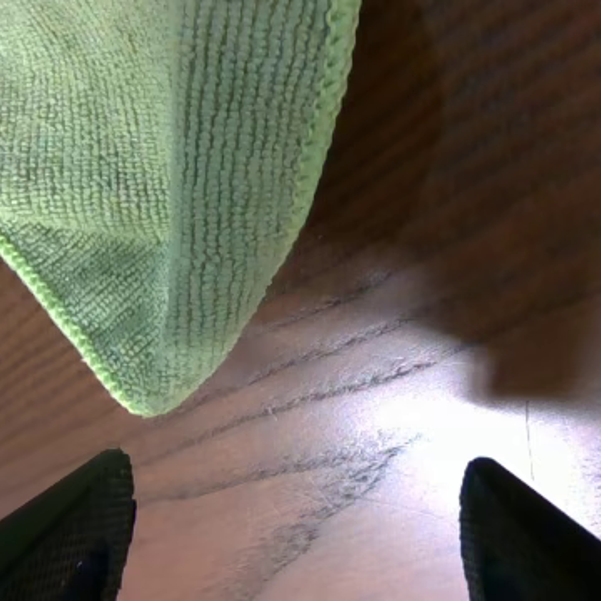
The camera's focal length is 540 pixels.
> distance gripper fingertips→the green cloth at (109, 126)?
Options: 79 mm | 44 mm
79 mm
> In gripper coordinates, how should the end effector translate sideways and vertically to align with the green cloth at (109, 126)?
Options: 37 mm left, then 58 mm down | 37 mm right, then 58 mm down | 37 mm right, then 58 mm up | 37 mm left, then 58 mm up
37 mm left, then 58 mm up
